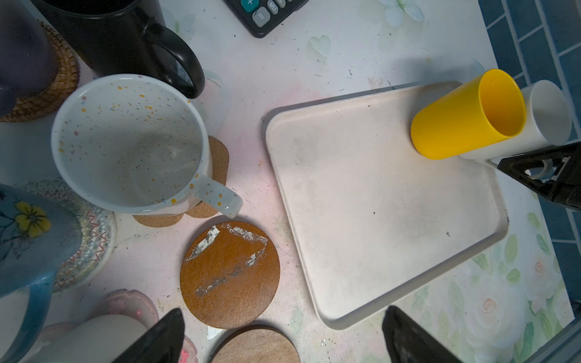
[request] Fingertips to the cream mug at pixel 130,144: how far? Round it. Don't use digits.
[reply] Twenty-one centimetres
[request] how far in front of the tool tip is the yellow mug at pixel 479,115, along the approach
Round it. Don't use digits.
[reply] Nineteen centimetres
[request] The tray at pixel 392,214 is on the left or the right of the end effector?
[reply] Right
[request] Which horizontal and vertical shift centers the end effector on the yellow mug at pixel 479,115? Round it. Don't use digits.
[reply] Twenty-three centimetres to the right / six centimetres up
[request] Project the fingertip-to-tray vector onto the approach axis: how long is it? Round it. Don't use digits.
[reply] Twenty centimetres
